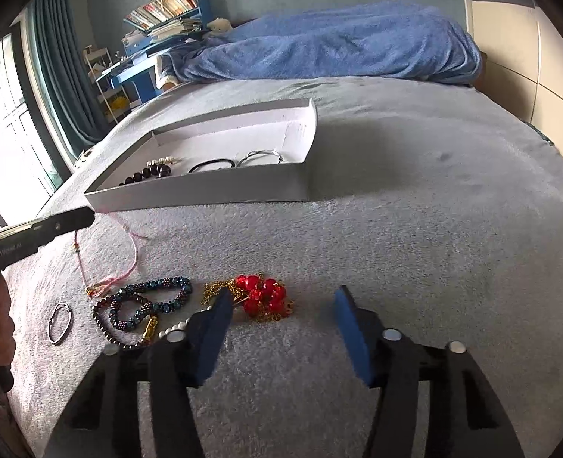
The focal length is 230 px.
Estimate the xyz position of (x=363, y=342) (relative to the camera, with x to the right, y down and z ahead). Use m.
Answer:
(0.029, 0.040, 0.071)

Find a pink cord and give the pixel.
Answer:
(133, 252)

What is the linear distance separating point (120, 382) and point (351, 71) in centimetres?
91.6

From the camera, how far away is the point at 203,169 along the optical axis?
0.837ft

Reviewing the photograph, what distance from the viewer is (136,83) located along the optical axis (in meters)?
1.310

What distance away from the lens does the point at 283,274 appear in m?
0.144

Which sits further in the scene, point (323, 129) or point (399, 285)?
point (323, 129)

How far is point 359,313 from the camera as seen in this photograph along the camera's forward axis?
0.087 m

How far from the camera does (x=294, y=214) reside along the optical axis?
0.180 m

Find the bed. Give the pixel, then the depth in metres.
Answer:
[434,252], 0.133 metres

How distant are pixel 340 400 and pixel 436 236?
129mm

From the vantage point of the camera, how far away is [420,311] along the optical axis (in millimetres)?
109

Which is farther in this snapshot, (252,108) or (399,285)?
(252,108)

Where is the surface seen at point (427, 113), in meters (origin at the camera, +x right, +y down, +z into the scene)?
(0.269, -0.215, 0.322)

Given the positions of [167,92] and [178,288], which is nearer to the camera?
[178,288]

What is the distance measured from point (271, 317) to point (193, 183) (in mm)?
131

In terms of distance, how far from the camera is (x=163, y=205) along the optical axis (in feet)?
0.704

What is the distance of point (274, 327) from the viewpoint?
11.9 cm

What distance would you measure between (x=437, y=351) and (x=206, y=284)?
0.138 m
